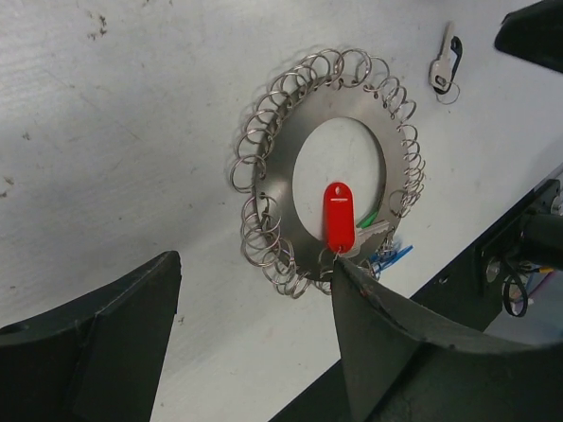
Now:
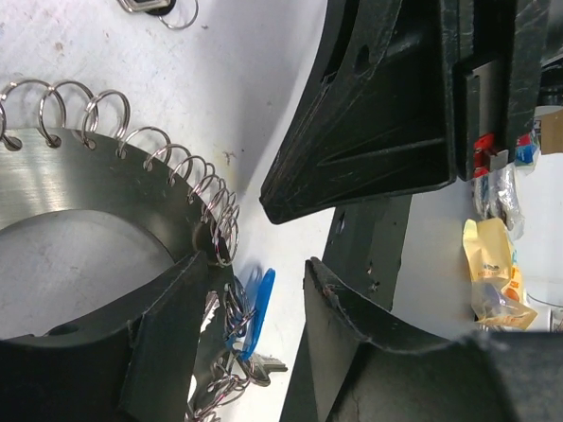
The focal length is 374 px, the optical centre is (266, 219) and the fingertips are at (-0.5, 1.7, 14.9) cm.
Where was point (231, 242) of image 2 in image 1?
[405, 210]
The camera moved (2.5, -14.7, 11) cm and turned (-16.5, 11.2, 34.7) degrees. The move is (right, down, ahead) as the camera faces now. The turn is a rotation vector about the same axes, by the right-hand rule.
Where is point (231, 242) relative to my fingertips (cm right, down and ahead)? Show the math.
Match in image 1: (405, 210)
Lens distortion: small
Corrected for the turn = (405, 210) rotated by (16.5, -11.2, -34.7) degrees = (275, 48)
Disparity in y = 48 - 242 = -194 px
Pixels from centre = 48 - 219 = -171 px
Depth = (focal length · move down - pixels from centre · move ahead) / disparity = (374 · (-14.7) - (-171) · 11) / (-194) = (-5497.8 - (-1881)) / (-194) = -3616.8 / (-194) = 18.6 cm
Right of the camera = (x - centre x) · depth / focal length = (231 - 266) · 18.6 / 374 = -1.7 cm
Down from the camera = (y - centre y) · depth / focal length = (242 - 219) · 18.6 / 374 = 1.1 cm
From the fingertips = (right, down, depth) - fingertips = (-1.7, 1.1, 18.6) - (-0.5, 1.7, 14.9) = (-1.2, -0.6, 3.7) cm
If I closed now, would that point be between the fingertips? no
